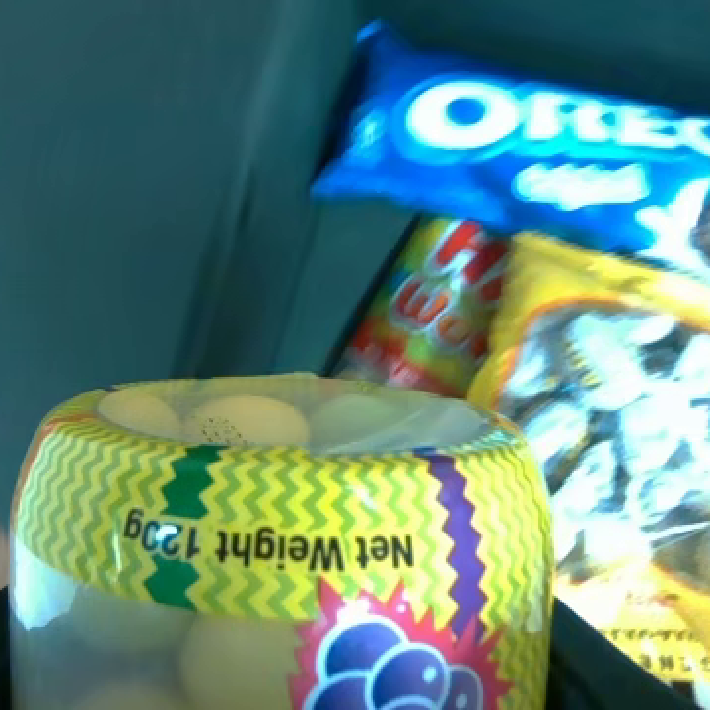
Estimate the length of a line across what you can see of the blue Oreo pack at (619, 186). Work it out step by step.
True size ≈ 4.0 cm
Opposite edges: (605, 248), (640, 102)
Size in the image = √((640 - 605)² + (248 - 102)²) = 150 px
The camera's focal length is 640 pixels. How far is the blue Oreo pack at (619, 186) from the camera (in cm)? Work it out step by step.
Distance from the camera = focal length · true size / size in the image = 640 · 4.0 / 150 = 17.1 cm
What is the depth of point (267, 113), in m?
0.157
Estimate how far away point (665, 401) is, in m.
0.160
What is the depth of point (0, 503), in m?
0.216
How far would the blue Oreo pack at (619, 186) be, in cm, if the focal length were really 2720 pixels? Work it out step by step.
Distance from the camera = focal length · true size / size in the image = 2720 · 4.0 / 150 = 72.5 cm
